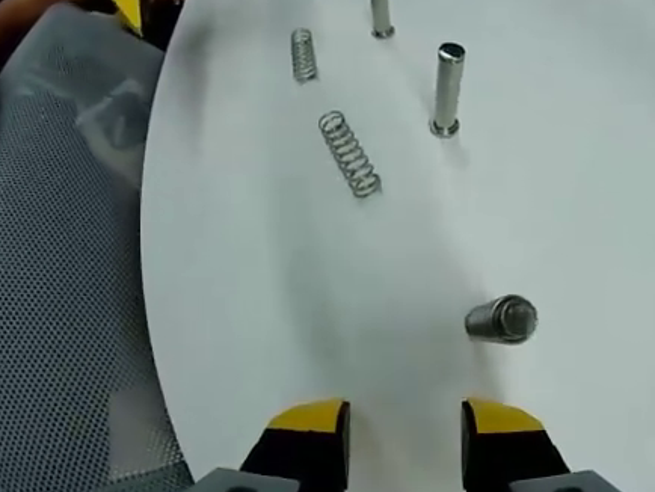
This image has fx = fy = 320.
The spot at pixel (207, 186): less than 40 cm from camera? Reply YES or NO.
YES
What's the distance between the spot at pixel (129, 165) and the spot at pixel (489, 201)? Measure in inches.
Roughly 11.6 in
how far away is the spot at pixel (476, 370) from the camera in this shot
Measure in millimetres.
Roughly 122 mm
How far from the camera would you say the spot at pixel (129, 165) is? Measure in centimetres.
Roughly 25.1 cm
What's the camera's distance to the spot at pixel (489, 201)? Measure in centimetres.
Roughly 14.2 cm
